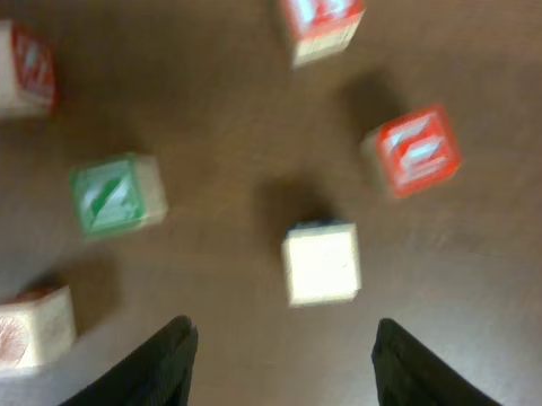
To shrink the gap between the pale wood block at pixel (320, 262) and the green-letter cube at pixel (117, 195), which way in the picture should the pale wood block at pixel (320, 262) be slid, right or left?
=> left
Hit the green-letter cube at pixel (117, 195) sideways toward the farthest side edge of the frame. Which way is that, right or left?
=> right
